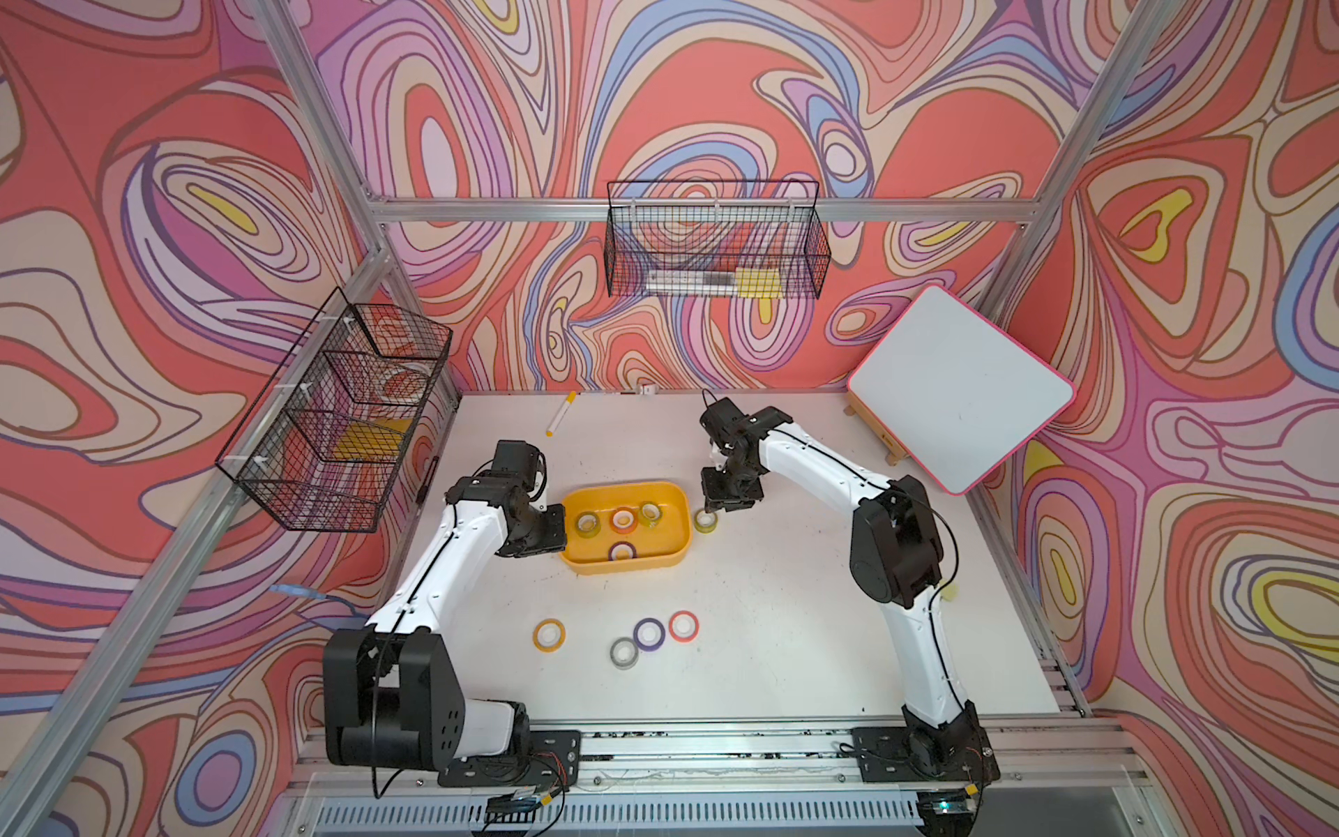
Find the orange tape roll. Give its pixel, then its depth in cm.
(549, 635), 86.8 cm
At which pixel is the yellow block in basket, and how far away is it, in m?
(364, 441), 0.730 m
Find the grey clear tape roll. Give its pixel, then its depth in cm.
(623, 652), 84.5 cm
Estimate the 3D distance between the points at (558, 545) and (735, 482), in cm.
29.1
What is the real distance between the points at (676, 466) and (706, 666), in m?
0.407
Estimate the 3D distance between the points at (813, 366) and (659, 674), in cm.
76.5
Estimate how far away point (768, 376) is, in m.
1.242
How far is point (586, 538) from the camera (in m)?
0.979
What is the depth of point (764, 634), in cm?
86.9
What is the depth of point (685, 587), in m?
0.927
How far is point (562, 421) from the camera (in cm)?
116.9
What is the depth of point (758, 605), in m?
0.903
